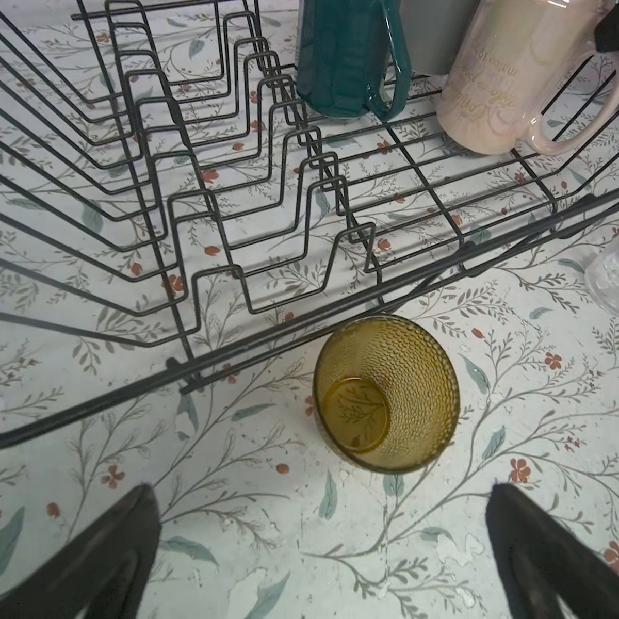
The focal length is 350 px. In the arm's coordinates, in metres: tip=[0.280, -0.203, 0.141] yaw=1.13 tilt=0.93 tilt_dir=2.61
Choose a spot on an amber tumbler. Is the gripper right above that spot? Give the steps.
Amber tumbler: pixel (386, 392)
Going straight down, the gripper lands at: (308, 495)
Error right in the image ≈ 0.050 m
Error up in the image ≈ 0.058 m
Image right, in the arm's axes = (cos(yaw), sin(yaw)) = (cos(1.13), sin(1.13)) = (0.427, 0.904)
Image up, in the arm's axes = (-sin(yaw), cos(yaw)) = (-0.904, 0.427)
Move = error right × image right + error up × image up = 0.050 × (0.427, 0.904) + 0.058 × (-0.904, 0.427) = (-0.031, 0.070) m
Target = tip + move = (0.280, -0.203) + (-0.031, 0.070) = (0.249, -0.133) m
Distance to move = √((-0.031)² + 0.070²) = 0.077 m
Lined up (within 0.02 m)? 0.077 ≥ 0.02, so no
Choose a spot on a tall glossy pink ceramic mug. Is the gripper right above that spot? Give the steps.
Tall glossy pink ceramic mug: pixel (530, 39)
Going straight down, the gripper lands at: (308, 495)
Error right in the image ≈ 0.138 m
Error up in the image ≈ 0.260 m
Image right, in the arm's axes = (cos(yaw), sin(yaw)) = (cos(1.13), sin(1.13)) = (0.427, 0.904)
Image up, in the arm's axes = (-sin(yaw), cos(yaw)) = (-0.904, 0.427)
Move = error right × image right + error up × image up = 0.138 × (0.427, 0.904) + 0.260 × (-0.904, 0.427) = (-0.176, 0.236) m
Target = tip + move = (0.280, -0.203) + (-0.176, 0.236) = (0.104, 0.033) m
Distance to move = √((-0.176)² + 0.236²) = 0.294 m
Lined up (within 0.02 m)? 0.294 ≥ 0.02, so no
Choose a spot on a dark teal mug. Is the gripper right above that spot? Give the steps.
Dark teal mug: pixel (348, 31)
Going straight down, the gripper lands at: (308, 495)
Error right in the image ≈ 0.017 m
Error up in the image ≈ 0.291 m
Image right, in the arm's axes = (cos(yaw), sin(yaw)) = (cos(1.13), sin(1.13)) = (0.427, 0.904)
Image up, in the arm's axes = (-sin(yaw), cos(yaw)) = (-0.904, 0.427)
Move = error right × image right + error up × image up = 0.017 × (0.427, 0.904) + 0.291 × (-0.904, 0.427) = (-0.256, 0.140) m
Target = tip + move = (0.280, -0.203) + (-0.256, 0.140) = (0.024, -0.063) m
Distance to move = √((-0.256)² + 0.140²) = 0.292 m
Lined up (within 0.02 m)? 0.292 ≥ 0.02, so no
